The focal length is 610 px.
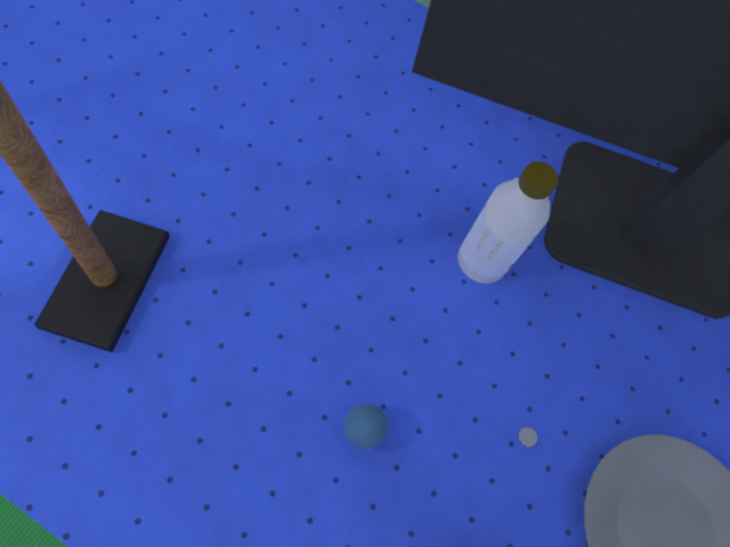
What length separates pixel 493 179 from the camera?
2.298 feet

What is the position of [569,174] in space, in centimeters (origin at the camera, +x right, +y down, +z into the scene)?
(23.7, -11.4, 70.4)

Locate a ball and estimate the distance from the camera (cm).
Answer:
(365, 426), 52.9 cm

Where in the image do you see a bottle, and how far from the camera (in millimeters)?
[508,223], 539 millimeters

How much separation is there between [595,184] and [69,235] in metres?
0.554

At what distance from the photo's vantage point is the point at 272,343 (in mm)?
589

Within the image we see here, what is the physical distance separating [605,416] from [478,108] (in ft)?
1.257

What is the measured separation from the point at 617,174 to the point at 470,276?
0.758ft

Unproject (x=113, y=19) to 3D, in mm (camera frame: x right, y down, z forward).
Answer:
(-301, -304, 728)

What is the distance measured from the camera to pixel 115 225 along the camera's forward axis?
60.4cm

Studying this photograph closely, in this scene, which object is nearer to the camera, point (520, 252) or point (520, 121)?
point (520, 252)

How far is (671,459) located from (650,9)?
40.3 cm

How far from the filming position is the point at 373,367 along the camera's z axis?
1.942 feet

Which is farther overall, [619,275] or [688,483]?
[619,275]

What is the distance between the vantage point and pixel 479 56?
1.841 feet

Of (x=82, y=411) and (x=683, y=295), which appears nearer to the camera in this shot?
(x=82, y=411)

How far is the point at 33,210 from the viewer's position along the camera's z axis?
616 mm

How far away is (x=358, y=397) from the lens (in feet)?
1.897

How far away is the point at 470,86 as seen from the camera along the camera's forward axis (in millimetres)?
596
